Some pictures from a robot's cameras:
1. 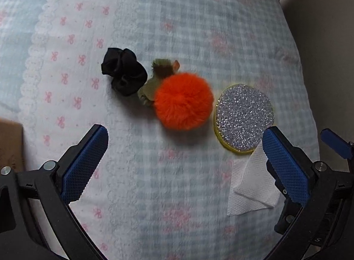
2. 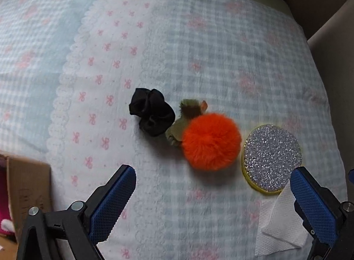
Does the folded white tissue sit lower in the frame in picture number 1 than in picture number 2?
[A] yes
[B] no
[B] no
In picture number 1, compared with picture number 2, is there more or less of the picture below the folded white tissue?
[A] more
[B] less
[A] more
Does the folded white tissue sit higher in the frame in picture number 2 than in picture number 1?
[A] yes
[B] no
[B] no
